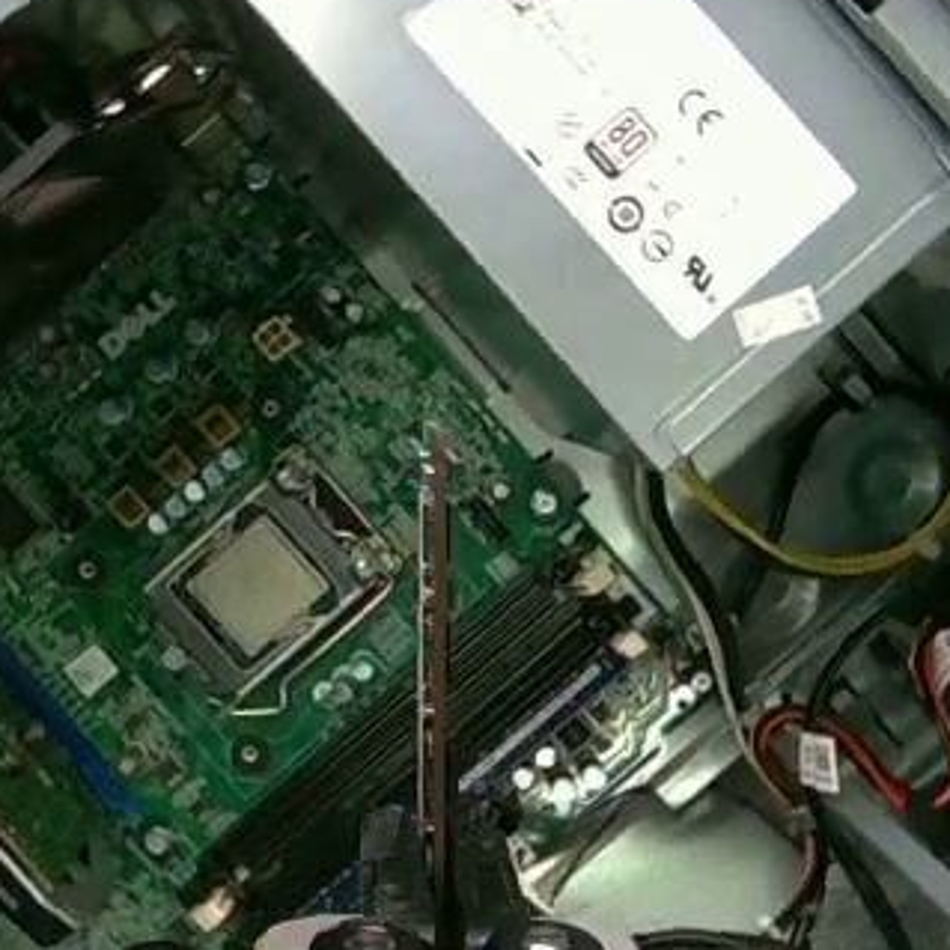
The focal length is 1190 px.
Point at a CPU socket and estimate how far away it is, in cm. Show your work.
Position in the image: (293, 564)
Edge pixels: (187, 653), (355, 510)
Size in the image = √((355 − 187)² + (653 − 510)²) = 221 px
Actual size ≈ 6.6 cm
Distance = focal length × actual size / size in the image = 1190 × 6.6 / 221 = 35.5 cm
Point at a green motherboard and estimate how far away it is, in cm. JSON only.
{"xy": [147, 531], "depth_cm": 35.9}
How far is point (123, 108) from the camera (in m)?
0.284
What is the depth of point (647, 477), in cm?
34.8
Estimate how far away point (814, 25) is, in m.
0.214
